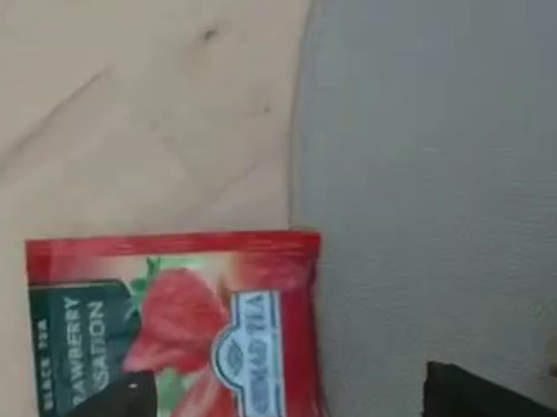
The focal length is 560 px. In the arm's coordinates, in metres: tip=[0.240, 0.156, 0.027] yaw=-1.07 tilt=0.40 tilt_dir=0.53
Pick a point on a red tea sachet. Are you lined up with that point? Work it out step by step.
Red tea sachet: pixel (176, 352)
Where the gripper would land: (277, 367)
Gap right in the image ≈ -0.024 m
Gap up in the image ≈ 0.004 m
Image right, in the arm's axes = (cos(yaw), sin(yaw)) = (cos(-1.07), sin(-1.07)) = (0.480, -0.877)
Image up, in the arm's axes = (-sin(yaw), cos(yaw)) = (0.877, 0.480)
Move = gap right * image right + gap up * image up = -0.024 * (0.480, -0.877) + 0.004 * (0.877, 0.480) = (-0.008, 0.023) m
New position = tip + move = (0.240, 0.156) + (-0.008, 0.023) = (0.232, 0.179) m
Distance to move = sqrt((-0.008)^2 + 0.023^2) = 0.024 m
Lined up (within 0.02 m)? 0.024 >= 0.02, so no
